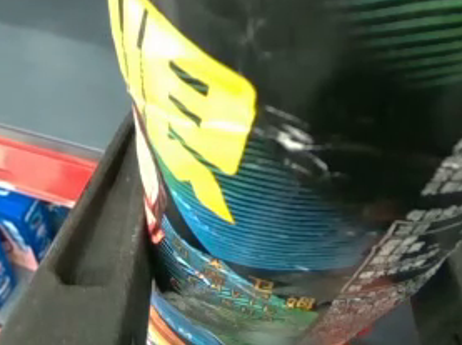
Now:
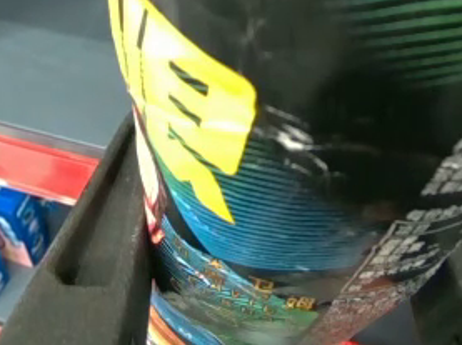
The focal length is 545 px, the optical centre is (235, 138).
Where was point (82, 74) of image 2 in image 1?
[91, 80]
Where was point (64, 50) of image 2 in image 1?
[74, 56]
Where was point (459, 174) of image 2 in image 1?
on the gripper
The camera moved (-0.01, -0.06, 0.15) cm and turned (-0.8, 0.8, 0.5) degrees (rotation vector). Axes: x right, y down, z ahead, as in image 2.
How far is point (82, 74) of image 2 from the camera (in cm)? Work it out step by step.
Match in image 1: (91, 80)
Lens distortion: small
Corrected for the turn = (91, 80) rotated by (0.8, -0.8, -0.5) degrees = (82, 73)
Parallax in y = 73 − 74 = -1 px, too small to triangulate
Depth by eye ≈ 47.0 cm
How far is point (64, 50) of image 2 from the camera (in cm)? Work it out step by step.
Match in image 1: (74, 56)
Lens distortion: small
Corrected for the turn = (74, 56) rotated by (0.8, -0.8, -0.5) degrees = (65, 49)
Parallax in x = 65 − 64 = 1 px, too small to triangulate
Depth by eye ≈ 48.9 cm
